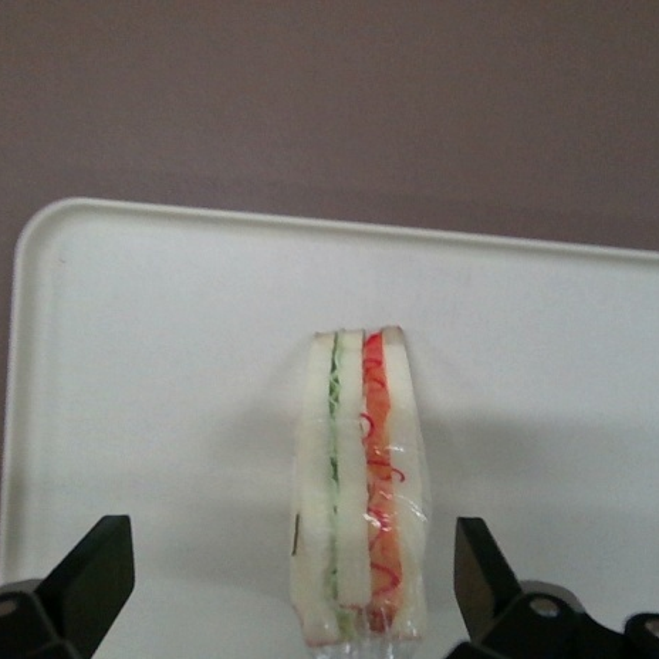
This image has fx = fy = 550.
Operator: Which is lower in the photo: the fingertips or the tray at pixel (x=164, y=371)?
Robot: the fingertips
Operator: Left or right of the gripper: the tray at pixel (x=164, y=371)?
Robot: left
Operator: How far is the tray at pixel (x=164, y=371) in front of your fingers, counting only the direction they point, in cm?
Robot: 13.0 centimeters
